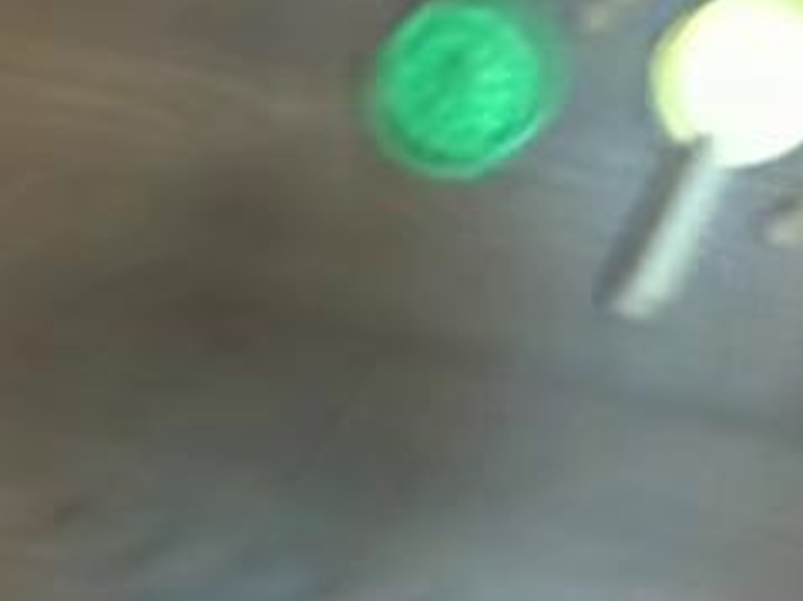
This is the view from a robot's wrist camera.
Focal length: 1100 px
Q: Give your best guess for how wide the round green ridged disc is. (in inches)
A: 2.6in
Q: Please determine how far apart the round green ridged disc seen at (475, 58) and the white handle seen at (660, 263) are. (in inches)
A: 3.3in
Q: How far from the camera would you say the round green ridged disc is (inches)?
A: 12.7in
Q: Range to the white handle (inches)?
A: 13.1in
